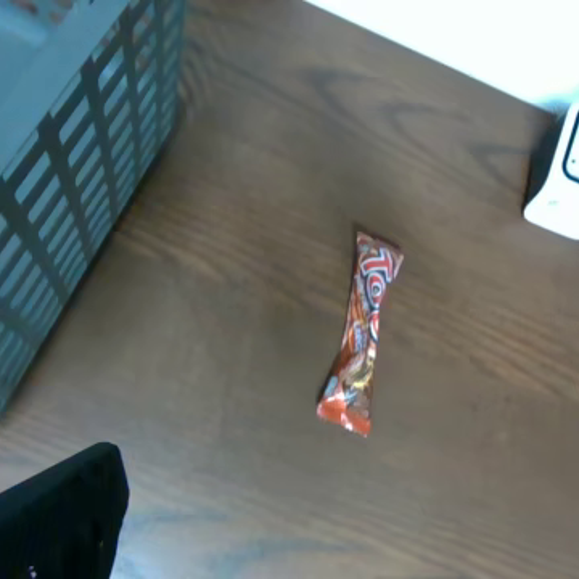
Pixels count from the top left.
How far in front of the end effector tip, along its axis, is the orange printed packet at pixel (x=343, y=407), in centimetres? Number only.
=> 29.1
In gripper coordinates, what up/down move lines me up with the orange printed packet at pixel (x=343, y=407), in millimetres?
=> 219 down
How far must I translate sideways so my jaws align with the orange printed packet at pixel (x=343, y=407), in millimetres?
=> 23 to the left
